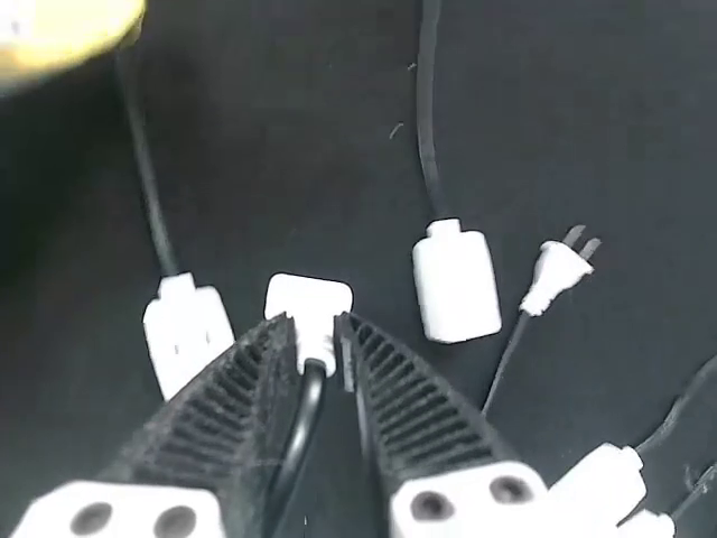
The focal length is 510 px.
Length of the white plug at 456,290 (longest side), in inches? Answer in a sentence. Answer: In real life, the white plug at 456,290 is about 2.3in long.
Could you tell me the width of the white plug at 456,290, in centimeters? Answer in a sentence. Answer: In reality, the white plug at 456,290 is 3.7cm wide.
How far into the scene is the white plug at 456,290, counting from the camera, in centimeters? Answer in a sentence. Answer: Relative to the camera, the white plug at 456,290 sits at a depth of 23.7cm.
